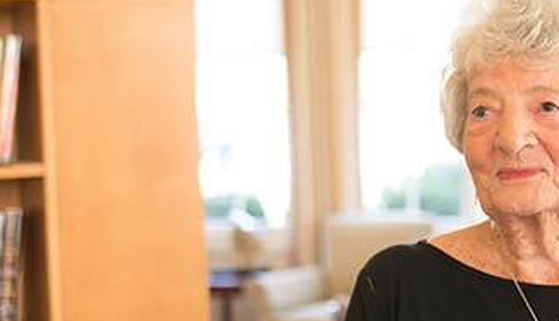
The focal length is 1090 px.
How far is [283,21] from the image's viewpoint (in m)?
7.58

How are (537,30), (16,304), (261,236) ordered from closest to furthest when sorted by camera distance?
(537,30)
(16,304)
(261,236)

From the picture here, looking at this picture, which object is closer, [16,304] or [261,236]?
[16,304]

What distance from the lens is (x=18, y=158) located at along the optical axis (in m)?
3.12

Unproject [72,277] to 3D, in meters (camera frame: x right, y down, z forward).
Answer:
(-0.54, 0.31, 2.92)

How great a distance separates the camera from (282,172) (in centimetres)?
796

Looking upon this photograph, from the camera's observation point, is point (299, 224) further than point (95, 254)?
Yes

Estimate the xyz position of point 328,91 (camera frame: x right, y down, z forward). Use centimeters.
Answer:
(33, -47, 747)

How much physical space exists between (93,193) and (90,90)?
0.88ft

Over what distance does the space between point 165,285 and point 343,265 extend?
4131 mm

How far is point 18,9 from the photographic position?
3023mm

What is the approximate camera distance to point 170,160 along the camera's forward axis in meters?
3.00

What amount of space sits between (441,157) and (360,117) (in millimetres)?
668

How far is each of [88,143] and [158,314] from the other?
50 cm

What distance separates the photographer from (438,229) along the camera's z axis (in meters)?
7.08

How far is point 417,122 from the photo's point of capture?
774 centimetres

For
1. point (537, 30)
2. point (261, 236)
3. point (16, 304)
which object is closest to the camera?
point (537, 30)

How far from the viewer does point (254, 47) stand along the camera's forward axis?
25.8 feet

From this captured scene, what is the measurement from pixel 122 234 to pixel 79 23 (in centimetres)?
56

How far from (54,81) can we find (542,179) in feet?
5.30

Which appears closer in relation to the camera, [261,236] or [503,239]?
[503,239]

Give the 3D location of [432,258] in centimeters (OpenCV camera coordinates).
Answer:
(24, 15, 171)

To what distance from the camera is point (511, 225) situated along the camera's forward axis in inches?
65.8
